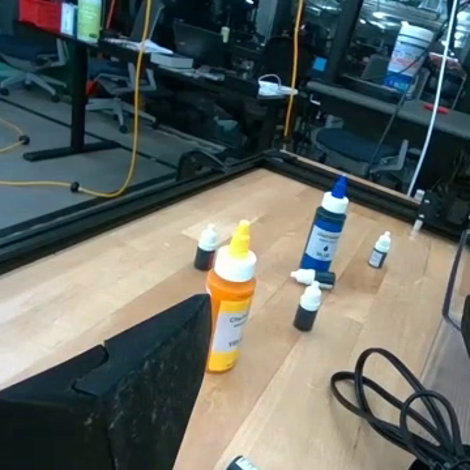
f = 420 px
**From the wrist camera, does the orange bottle seen at (230, 311) show up left or right of the gripper?**
left

**What distance lies between the blue bottle seen at (324, 233) and the tips of the gripper?**
roughly 347 millimetres

**In gripper-forward terms, how far away is the orange bottle seen at (230, 311) from the tips?**
roughly 168 millimetres

